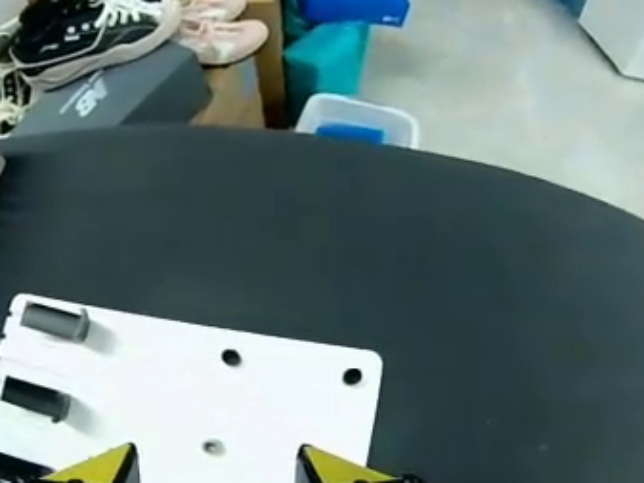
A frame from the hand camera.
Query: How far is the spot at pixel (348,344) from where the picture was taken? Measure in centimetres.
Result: 27.2cm
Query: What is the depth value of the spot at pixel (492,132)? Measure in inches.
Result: 55.0in
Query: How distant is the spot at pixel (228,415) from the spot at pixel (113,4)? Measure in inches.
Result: 25.3in
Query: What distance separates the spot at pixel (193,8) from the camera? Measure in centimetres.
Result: 74.0cm
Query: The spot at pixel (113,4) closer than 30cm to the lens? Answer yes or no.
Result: no
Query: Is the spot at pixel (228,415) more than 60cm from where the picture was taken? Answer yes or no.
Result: no
